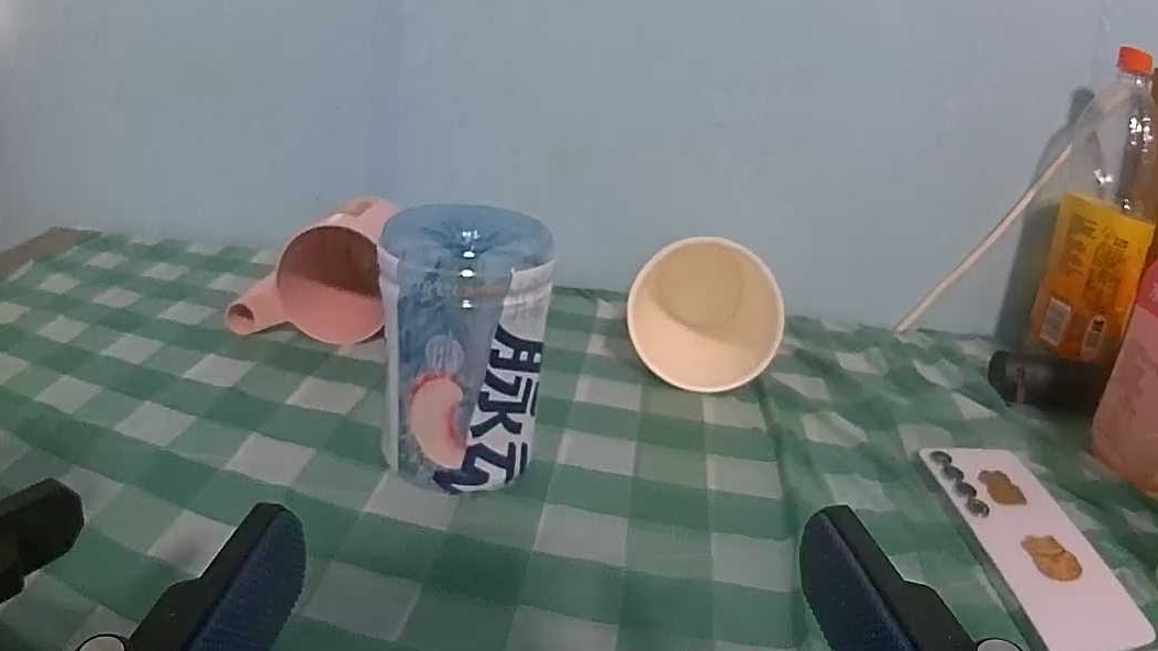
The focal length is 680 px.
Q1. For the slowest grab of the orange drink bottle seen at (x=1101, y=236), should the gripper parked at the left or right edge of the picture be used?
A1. Left.

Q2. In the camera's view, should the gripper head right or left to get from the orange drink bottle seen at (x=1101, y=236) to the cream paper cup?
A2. Left.

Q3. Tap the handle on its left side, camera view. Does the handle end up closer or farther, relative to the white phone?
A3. Closer.

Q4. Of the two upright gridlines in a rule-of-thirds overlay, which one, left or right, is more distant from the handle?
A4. Right.

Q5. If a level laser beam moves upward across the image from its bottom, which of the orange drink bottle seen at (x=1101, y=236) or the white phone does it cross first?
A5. The white phone.

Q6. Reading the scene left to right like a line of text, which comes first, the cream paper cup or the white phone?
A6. The cream paper cup.

